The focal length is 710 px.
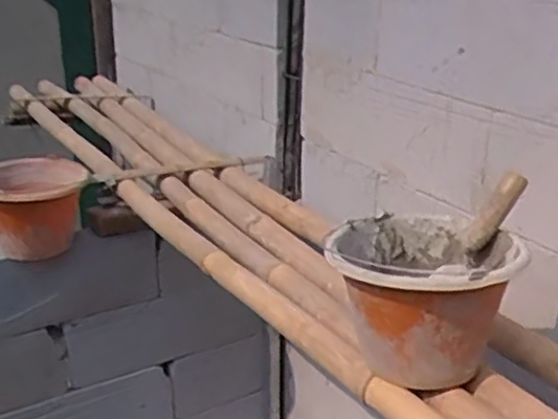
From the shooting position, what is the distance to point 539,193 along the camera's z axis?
3.930 ft

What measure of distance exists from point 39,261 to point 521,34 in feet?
4.097

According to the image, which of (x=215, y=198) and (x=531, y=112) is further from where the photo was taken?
(x=215, y=198)

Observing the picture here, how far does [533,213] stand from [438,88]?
315 mm

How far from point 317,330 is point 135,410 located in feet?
3.883

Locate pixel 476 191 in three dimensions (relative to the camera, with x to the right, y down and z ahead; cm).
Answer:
(38.5, -3.6, 137.9)

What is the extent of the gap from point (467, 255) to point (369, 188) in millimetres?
730

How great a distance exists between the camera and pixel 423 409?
2.925ft

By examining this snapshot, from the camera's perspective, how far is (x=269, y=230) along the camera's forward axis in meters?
1.577

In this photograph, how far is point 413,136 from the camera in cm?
151.0

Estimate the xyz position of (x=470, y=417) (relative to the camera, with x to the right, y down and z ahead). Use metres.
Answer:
(0.249, 0.270, 0.919)

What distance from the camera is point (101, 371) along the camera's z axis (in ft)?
6.478

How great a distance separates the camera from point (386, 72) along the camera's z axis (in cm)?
154.3

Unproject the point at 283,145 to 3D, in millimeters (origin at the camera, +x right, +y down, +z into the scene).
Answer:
(12, -188, 2070)

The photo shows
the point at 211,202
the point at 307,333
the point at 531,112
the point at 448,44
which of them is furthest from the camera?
the point at 211,202

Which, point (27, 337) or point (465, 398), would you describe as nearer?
point (465, 398)

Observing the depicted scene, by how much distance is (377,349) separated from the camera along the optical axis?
940 mm

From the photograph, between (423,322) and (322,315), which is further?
(322,315)

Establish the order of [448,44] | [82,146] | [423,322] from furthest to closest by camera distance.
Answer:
[82,146]
[448,44]
[423,322]

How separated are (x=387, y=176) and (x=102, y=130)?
5.119 ft

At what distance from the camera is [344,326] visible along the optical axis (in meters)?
1.103

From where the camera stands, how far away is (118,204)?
6.231 ft

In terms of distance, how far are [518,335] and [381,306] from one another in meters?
0.308
